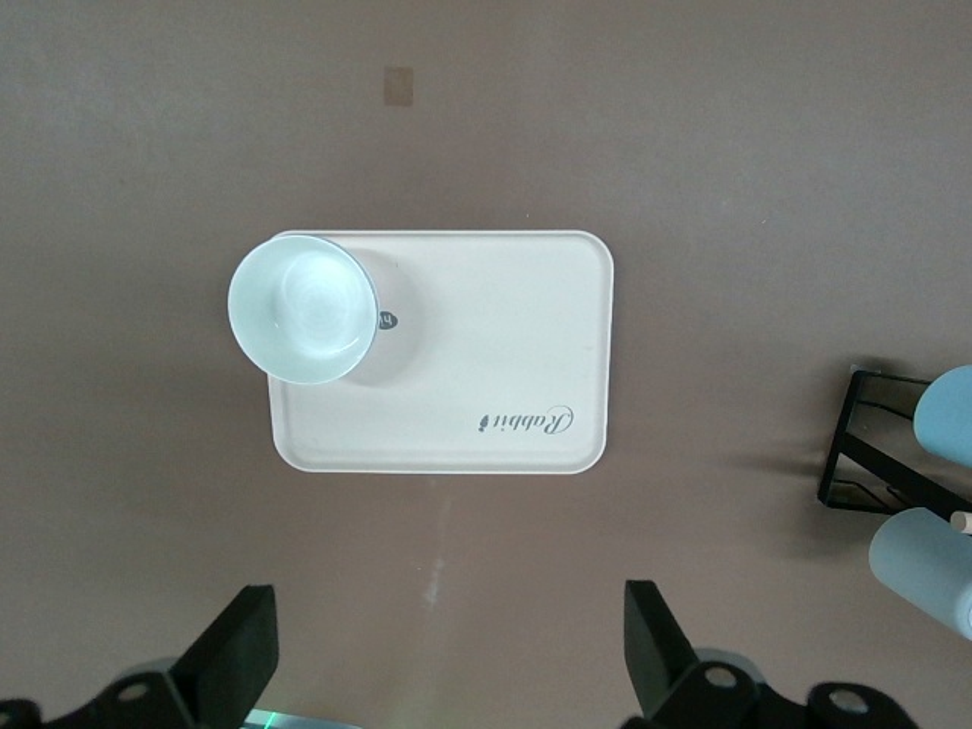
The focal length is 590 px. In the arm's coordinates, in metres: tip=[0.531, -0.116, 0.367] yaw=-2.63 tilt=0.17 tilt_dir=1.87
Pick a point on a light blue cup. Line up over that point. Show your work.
Light blue cup: pixel (301, 295)
Where the gripper would land: (493, 336)
Error right in the image ~ -0.161 m
Error up in the image ~ 0.042 m
Image right, in the arm's axes = (cos(yaw), sin(yaw)) = (cos(-2.63), sin(-2.63)) = (-0.872, -0.490)
Image up, in the arm's axes = (-sin(yaw), cos(yaw)) = (0.490, -0.872)
Move = error right * image right + error up * image up = -0.161 * (-0.872, -0.490) + 0.042 * (0.490, -0.872) = (0.161, 0.042) m
Target = tip + move = (0.531, -0.116) + (0.161, 0.042) = (0.692, -0.074) m
Length of the move = sqrt(0.161**2 + 0.042**2) = 0.166 m
Lined up already (within 0.02 m)? 0.166 >= 0.02, so no
